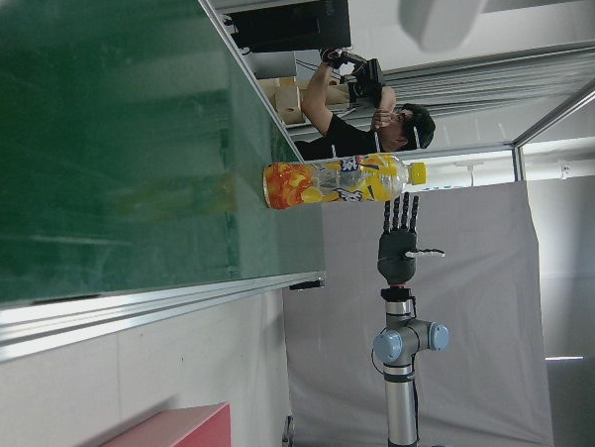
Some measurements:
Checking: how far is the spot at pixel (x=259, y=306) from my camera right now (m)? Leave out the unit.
1.376

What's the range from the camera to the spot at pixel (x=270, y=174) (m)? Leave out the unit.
0.625

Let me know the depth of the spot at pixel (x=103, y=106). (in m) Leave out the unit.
0.234

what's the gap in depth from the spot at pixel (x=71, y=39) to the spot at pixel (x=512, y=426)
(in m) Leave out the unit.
1.367

